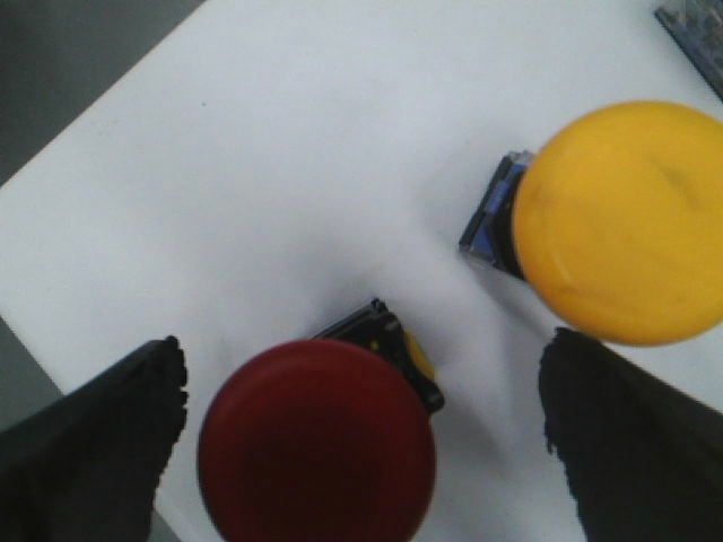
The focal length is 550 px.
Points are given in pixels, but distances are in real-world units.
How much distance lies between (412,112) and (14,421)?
154mm

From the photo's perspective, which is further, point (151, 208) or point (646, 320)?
point (151, 208)

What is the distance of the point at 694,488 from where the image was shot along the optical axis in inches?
2.74

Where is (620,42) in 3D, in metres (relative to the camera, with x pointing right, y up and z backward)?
(0.073, 0.057, -0.157)

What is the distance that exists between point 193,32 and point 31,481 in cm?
13.6

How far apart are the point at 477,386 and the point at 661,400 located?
3.14 inches

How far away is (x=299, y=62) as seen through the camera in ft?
0.54

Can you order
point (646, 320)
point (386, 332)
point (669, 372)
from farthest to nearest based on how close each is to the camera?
point (669, 372) → point (386, 332) → point (646, 320)

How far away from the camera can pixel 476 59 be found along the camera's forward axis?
0.525ft

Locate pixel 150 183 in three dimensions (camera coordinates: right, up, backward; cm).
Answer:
(-6.3, 1.9, -16.6)

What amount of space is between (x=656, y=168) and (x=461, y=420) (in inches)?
3.86

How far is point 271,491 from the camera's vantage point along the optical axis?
87 mm

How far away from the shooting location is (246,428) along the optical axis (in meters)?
0.09

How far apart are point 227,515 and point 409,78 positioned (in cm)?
12.2

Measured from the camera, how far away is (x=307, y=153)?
0.535 feet

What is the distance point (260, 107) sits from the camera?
164 mm

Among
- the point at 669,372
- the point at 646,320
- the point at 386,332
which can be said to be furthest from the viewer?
the point at 669,372

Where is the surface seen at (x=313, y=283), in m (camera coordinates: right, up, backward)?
(-0.014, -0.011, -0.162)

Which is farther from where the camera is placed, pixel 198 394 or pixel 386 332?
pixel 198 394

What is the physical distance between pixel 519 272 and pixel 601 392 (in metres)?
0.04

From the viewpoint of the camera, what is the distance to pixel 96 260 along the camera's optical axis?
16.7cm

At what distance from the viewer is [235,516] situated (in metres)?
0.09

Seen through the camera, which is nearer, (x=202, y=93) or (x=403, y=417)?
(x=403, y=417)
